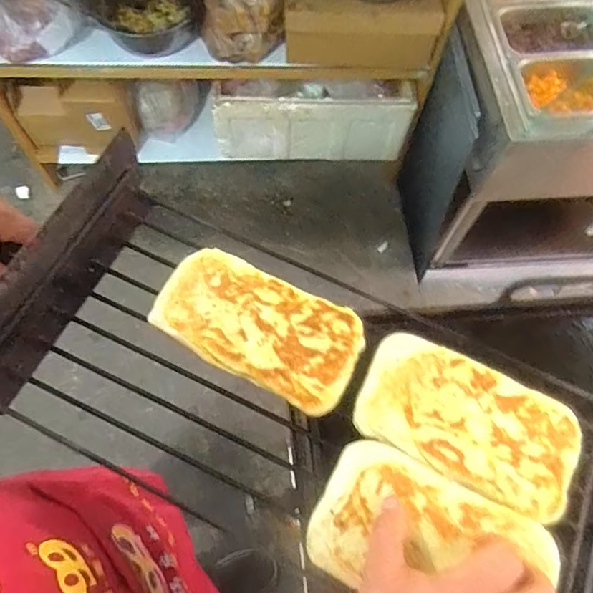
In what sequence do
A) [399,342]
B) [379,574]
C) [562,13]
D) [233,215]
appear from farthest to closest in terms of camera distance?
[233,215]
[562,13]
[399,342]
[379,574]

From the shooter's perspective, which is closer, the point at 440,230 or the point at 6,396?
the point at 6,396

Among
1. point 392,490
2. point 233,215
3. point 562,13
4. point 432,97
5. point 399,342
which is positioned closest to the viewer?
point 392,490

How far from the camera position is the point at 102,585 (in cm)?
39.6

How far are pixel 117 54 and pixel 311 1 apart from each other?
0.452m

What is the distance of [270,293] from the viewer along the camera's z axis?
0.433m

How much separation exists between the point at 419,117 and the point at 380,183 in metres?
0.243

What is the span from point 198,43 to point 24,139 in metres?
0.618

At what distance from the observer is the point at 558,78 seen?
103.6 centimetres

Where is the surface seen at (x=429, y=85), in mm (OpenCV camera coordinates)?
(335, -531, 1244)

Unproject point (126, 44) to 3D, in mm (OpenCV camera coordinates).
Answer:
(-384, -568, 1114)

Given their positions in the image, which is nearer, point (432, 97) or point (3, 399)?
point (3, 399)

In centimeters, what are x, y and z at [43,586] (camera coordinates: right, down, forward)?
(-16.8, 19.3, 32.7)

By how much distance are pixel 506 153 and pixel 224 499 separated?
1077 millimetres

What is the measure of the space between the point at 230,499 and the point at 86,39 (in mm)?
1181

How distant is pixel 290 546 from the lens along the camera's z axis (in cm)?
122.1

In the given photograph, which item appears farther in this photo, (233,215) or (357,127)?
(233,215)

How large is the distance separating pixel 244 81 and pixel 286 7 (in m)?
0.221

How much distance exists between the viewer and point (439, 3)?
1047mm

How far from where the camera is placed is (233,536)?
124.6cm

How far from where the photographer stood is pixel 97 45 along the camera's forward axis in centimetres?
112.9

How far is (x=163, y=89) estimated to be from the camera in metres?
1.332

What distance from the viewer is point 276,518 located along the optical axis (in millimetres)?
1240
